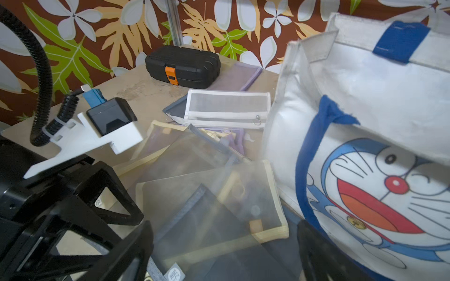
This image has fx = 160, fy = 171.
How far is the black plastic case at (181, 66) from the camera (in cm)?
53.7
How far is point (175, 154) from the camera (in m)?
0.31
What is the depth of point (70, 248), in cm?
25.7
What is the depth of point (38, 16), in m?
0.43
